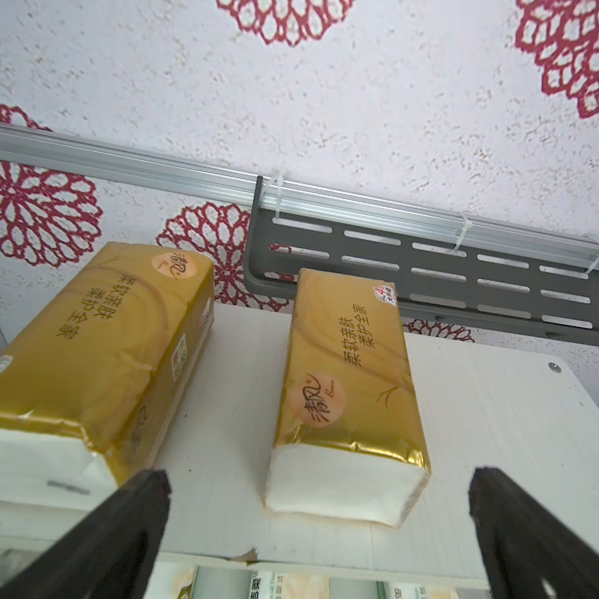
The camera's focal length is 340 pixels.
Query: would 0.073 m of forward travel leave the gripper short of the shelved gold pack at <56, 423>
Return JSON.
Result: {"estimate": false}
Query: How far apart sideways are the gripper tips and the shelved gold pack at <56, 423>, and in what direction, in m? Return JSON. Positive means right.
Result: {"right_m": -0.117}
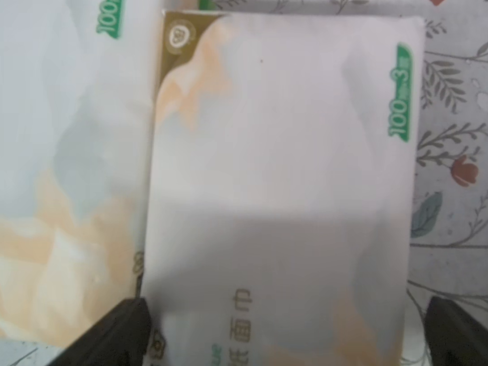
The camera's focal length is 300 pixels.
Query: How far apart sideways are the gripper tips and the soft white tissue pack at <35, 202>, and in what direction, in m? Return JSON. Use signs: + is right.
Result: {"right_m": -0.082}
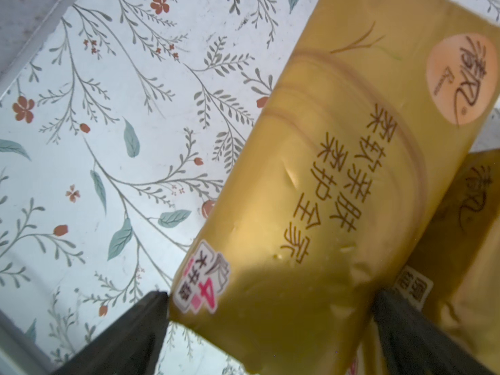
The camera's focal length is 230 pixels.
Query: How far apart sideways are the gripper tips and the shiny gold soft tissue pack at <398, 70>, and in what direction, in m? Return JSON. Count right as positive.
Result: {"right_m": 0.044}
